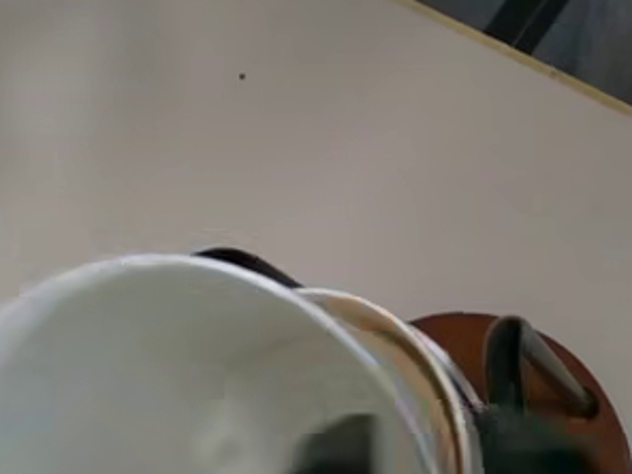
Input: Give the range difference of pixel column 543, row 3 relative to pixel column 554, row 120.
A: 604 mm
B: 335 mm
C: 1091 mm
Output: A
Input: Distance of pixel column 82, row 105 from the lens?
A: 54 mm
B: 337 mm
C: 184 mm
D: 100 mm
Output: B
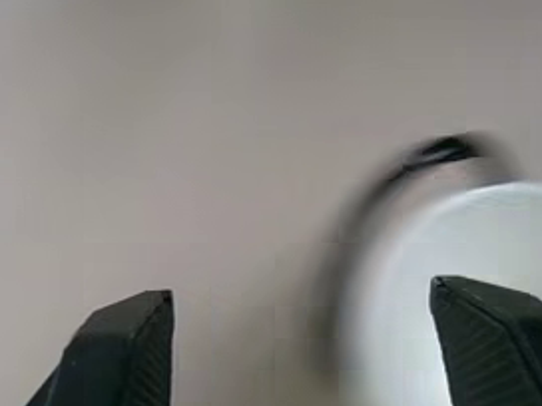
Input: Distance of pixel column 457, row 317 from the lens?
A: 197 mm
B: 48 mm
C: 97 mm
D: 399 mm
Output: C
